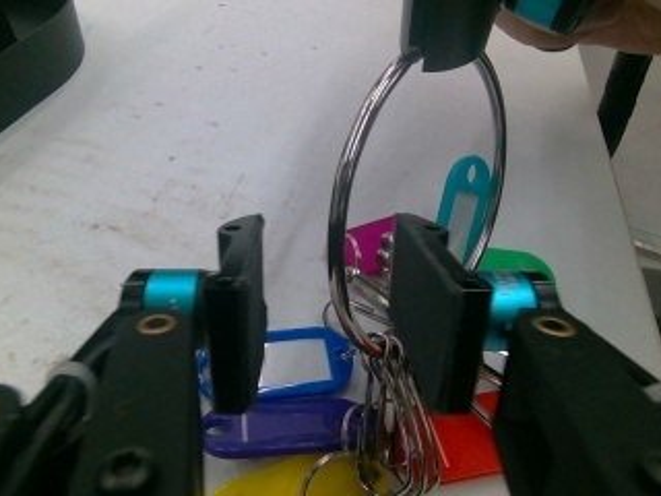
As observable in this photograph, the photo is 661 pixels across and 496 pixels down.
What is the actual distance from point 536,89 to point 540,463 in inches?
10.37

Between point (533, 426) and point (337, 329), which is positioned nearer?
point (533, 426)

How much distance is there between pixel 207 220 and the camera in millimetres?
173

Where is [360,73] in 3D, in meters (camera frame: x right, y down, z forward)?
(0.017, -0.102, 0.265)

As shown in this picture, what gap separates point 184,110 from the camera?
219mm

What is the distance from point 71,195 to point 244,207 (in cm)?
7.0

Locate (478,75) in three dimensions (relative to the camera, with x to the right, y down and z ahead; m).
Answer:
(0.089, -0.105, 0.281)

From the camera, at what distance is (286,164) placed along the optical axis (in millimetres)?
202

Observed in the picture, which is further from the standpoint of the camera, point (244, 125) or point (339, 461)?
point (244, 125)

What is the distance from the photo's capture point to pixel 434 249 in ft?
0.294

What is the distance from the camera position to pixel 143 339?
0.065 metres

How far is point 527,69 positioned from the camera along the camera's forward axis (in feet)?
0.967

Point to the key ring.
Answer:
[345, 187]

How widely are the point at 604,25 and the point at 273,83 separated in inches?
6.00

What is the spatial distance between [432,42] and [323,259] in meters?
0.089

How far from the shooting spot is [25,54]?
0.629 ft

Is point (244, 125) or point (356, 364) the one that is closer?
point (356, 364)

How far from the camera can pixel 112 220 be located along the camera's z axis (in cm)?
16.6
